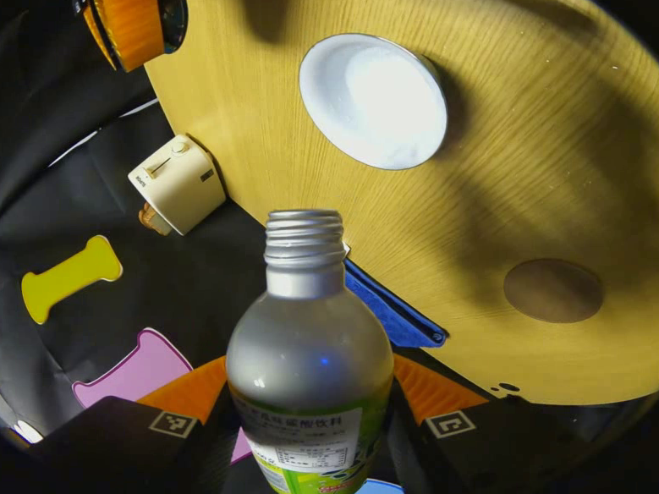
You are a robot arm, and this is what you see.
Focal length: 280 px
Let me know the depth of point column 335, row 113. Measure in centimetres. Just the number. Answer: 13.8
Tell me the distance from the viewpoint to the bottle at column 310, row 358. Measure in centimetres. Just the number. Answer: 7.5
Is point column 448, row 216 further away from the camera than the cup at column 373, row 101? Answer: Yes
Which object has the greater depth, point column 128, row 242 or point column 485, row 349? Answer: point column 128, row 242
